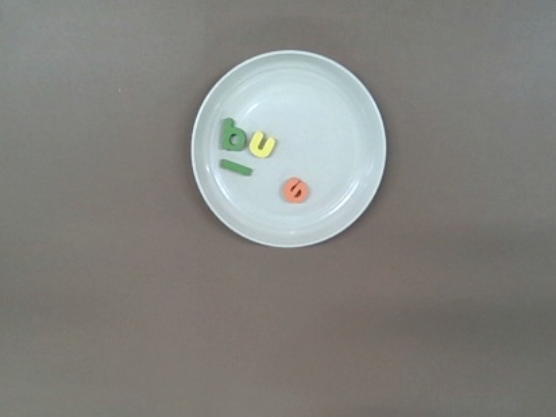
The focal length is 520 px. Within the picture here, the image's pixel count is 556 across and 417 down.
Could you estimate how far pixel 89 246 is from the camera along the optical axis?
586mm

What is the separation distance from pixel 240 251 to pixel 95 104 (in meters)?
0.221

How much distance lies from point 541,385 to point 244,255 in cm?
38.3

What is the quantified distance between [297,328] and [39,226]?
1.040ft

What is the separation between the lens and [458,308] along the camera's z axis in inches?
23.35

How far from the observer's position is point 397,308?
0.594 metres

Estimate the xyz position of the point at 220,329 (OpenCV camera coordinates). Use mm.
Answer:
(-67, 143, 603)

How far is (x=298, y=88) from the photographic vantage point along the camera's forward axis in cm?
54.6

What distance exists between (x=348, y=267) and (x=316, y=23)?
10.19 inches

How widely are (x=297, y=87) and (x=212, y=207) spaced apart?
151 millimetres

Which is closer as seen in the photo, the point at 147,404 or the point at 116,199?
the point at 116,199

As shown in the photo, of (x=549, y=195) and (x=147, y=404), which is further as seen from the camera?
(x=147, y=404)

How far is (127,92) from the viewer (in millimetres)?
553

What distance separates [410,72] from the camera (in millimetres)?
546

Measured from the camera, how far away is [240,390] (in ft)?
2.025

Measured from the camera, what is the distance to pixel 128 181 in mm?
572

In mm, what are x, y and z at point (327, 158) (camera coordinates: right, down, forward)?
(52, -52, 560)

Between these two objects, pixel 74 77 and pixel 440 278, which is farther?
pixel 440 278

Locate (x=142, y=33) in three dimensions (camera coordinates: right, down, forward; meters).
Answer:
(-0.139, -0.178, 0.542)

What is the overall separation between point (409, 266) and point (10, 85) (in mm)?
474

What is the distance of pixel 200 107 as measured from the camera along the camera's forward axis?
52.9 centimetres
